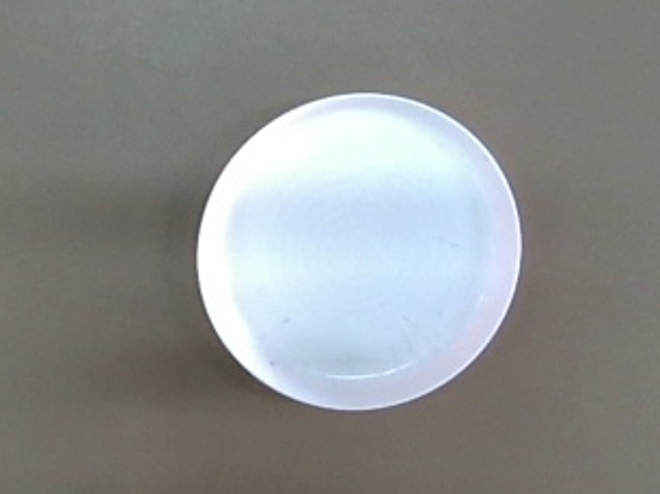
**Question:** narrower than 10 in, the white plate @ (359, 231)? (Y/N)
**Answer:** Y

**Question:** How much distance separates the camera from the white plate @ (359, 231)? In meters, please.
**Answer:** 0.487

